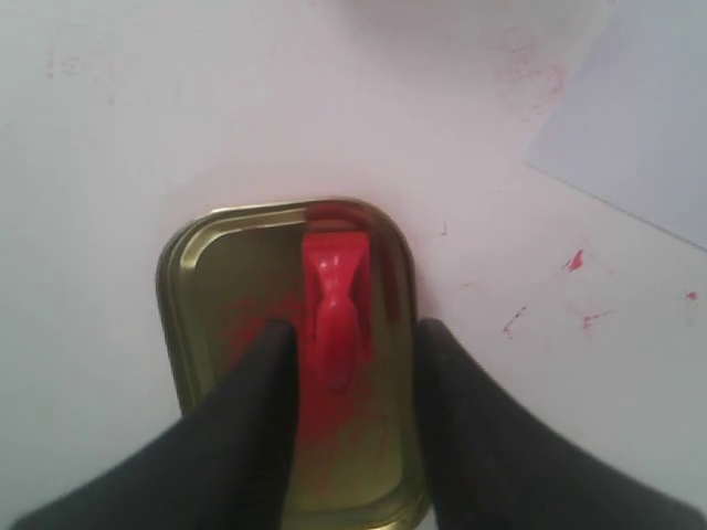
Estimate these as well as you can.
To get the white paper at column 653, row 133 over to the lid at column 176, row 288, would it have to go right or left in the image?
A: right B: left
B
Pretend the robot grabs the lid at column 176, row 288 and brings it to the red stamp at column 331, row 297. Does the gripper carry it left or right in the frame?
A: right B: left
A
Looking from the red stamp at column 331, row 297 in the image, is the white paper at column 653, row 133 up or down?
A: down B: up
B
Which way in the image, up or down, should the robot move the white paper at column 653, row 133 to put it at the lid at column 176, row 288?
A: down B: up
A
